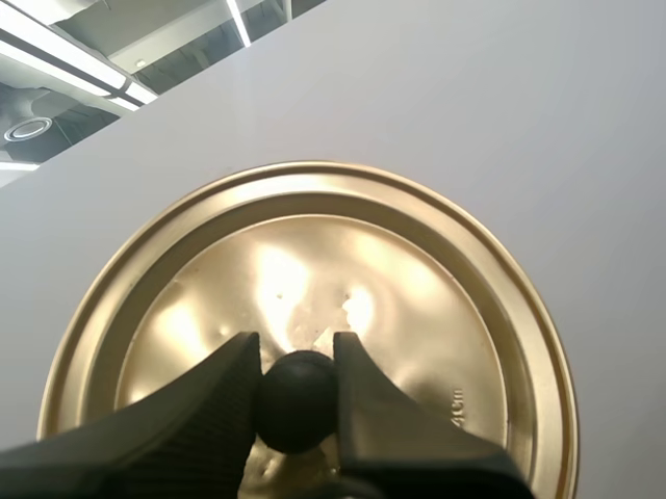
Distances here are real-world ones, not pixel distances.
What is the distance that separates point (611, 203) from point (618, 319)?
0.062m

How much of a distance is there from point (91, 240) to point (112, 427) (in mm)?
192

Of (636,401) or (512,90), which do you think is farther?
(512,90)

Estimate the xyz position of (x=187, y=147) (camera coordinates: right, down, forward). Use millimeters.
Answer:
(-91, -60, 242)

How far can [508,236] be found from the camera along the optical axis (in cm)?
21.1

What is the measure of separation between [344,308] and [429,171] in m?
0.114

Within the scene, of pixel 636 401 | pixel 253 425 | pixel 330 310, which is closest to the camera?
pixel 253 425

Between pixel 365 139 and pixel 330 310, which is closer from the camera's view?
pixel 330 310

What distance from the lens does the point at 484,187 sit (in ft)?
0.723

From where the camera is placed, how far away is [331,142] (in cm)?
23.8

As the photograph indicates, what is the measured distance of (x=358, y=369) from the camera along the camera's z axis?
0.094 meters

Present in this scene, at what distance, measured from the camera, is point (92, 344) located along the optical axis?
141 millimetres

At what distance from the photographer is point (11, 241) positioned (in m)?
0.230

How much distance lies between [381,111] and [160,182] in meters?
0.137

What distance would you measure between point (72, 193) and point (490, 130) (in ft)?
0.814

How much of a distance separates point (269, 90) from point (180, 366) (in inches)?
6.98

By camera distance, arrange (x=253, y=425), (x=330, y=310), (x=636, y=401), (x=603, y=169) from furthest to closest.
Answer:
(x=603, y=169) > (x=636, y=401) > (x=330, y=310) > (x=253, y=425)

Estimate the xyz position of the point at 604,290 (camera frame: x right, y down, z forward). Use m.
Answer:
(0.129, 0.022, 0.196)

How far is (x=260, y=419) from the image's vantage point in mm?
115

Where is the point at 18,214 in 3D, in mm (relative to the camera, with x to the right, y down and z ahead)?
(-190, -19, 236)

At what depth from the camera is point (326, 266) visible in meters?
0.151

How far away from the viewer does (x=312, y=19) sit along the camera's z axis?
0.888 feet
